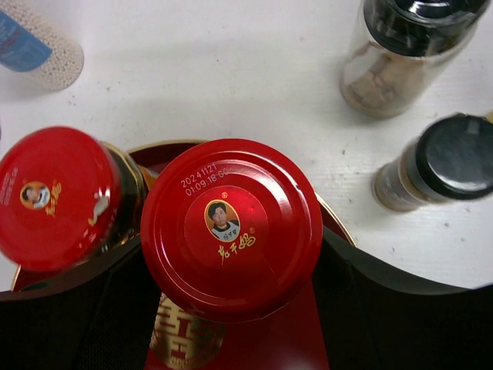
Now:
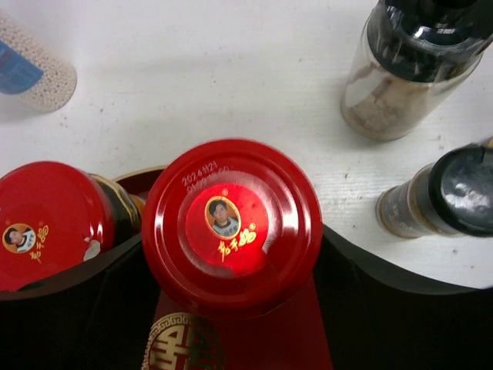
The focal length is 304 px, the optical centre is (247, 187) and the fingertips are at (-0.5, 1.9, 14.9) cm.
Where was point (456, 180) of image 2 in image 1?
[441, 148]
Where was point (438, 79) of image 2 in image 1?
[430, 53]
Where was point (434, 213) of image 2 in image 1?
[422, 181]
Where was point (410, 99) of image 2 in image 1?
[406, 76]
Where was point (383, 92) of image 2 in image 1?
[381, 70]
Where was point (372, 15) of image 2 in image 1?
out of view
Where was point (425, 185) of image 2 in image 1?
[414, 155]
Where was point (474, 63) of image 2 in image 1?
[466, 37]
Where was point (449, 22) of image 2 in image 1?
out of view
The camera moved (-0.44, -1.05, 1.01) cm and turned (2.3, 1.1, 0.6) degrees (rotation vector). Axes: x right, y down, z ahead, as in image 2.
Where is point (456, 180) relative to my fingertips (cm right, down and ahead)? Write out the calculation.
In image 1: (441, 148)
Lens distortion: small
With the camera's turn undone = (441, 148) rotated by (-2.3, -1.1, -0.6) degrees = (432, 159)
Disparity in x = 432 − 456 = -24 px
Pixels from centre = 432 − 247 = 185 px
Depth = (focal length × move right − pixels from centre × move ahead) ÷ disparity = (304 × (-0.44) − 185 × 1.01) ÷ (-24) = (-133.76 − 186.85) ÷ (-24) = -320.61 ÷ (-24) = 13.4 cm
Right of the camera = (x − centre x) × depth ÷ focal length = (456 − 247) × 13.4 ÷ 304 = 9.2 cm
Down from the camera = (y − centre y) × depth ÷ focal length = (180 − 187) × 13.4 ÷ 304 = -0.3 cm
From the fingertips = (right, down, depth) − fingertips = (9.2, -0.3, 13.4) − (-0.5, 1.9, 14.9) = (9.7, -2.2, -1.5) cm
Between the fingers? no
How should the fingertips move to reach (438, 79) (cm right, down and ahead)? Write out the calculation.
In image 1: (430, 53)
Lens distortion: small
With the camera's turn undone = (430, 53) rotated by (-2.3, -1.1, -0.6) degrees = (418, 67)
Disparity in x = 418 − 438 = -20 px
Pixels from centre = 418 − 247 = 171 px
Depth = (focal length × move right − pixels from centre × move ahead) ÷ disparity = (304 × (-0.44) − 171 × 1.01) ÷ (-20) = (-133.76 − 172.71) ÷ (-20) = -306.47 ÷ (-20) = 15.3 cm
Right of the camera ≈ 9.8 cm
Down from the camera ≈ -5.5 cm
From the fingertips = (right, down, depth) − fingertips = (9.8, -5.5, 15.3) − (-0.5, 1.9, 14.9) = (10.3, -7.4, 0.4) cm
Between the fingers? no
